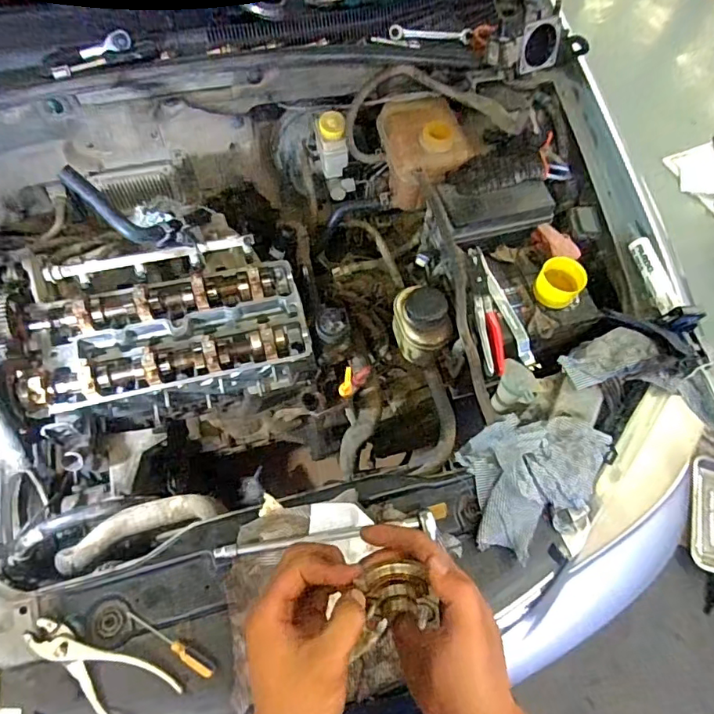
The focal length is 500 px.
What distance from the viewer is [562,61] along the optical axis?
0.94 m

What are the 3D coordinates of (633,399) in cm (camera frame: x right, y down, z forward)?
(41.5, 6.4, 74.7)

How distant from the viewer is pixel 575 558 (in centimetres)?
71.3

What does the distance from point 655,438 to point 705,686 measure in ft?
3.46

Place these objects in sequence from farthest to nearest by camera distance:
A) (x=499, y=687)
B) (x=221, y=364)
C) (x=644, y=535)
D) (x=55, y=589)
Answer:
1. (x=644, y=535)
2. (x=221, y=364)
3. (x=55, y=589)
4. (x=499, y=687)

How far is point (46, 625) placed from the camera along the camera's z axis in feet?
1.98

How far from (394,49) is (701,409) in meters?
0.80

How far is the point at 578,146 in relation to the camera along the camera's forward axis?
93.5cm

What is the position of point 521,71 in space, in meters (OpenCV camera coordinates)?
(0.294, -0.509, 0.890)

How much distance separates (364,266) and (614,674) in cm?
123.9

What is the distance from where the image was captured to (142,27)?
2.639 feet

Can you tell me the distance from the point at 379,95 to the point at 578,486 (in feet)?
2.53

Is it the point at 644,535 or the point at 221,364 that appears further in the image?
the point at 644,535

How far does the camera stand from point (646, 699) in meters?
1.29

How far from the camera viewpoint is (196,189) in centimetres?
110.4

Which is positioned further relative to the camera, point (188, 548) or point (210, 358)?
point (210, 358)

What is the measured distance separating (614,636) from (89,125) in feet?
5.54

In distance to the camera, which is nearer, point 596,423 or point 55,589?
point 55,589

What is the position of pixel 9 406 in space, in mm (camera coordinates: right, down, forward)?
(-514, 73, 737)

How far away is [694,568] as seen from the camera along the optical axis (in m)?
1.39

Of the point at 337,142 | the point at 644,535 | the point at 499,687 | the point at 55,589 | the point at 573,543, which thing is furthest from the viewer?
the point at 644,535

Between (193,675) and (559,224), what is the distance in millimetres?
905

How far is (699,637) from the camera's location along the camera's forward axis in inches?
53.13
